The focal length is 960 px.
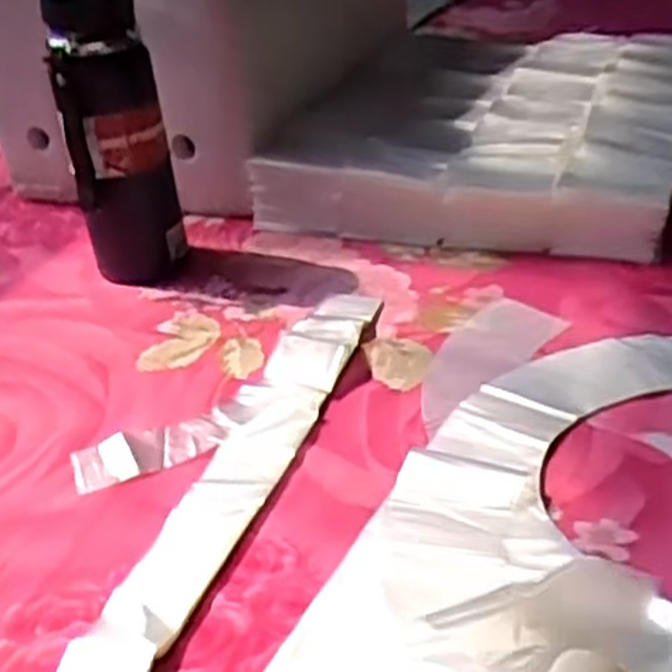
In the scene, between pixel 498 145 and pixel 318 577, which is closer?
pixel 318 577

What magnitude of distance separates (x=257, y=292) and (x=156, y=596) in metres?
0.307

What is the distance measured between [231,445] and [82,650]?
0.508ft

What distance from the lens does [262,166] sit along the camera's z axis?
0.783 metres

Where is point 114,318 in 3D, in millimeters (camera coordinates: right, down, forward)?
(-165, -13, 720)

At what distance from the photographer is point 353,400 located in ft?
2.014

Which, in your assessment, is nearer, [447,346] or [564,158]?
[447,346]

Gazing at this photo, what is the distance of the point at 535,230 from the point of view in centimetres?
74.3

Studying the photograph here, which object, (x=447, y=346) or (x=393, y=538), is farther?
(x=447, y=346)

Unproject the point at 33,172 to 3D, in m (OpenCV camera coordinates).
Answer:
(-0.276, -0.150, 0.881)

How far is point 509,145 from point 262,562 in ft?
1.397

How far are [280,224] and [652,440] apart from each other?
0.385 meters

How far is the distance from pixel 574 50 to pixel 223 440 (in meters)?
0.629

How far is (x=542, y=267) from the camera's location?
28.81 inches

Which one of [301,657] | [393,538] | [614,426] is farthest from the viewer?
[614,426]

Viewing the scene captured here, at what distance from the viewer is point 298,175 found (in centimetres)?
78.2

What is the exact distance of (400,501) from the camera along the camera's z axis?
0.518 metres

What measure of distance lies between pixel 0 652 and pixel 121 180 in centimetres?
36.3

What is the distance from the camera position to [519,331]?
663mm

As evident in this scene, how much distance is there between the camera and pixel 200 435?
1.939ft

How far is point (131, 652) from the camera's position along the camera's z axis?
1.481ft

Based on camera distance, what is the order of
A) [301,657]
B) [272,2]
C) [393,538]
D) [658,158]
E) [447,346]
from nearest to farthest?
[301,657], [393,538], [447,346], [658,158], [272,2]

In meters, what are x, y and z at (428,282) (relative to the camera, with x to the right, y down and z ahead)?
(0.071, -0.041, 0.727)
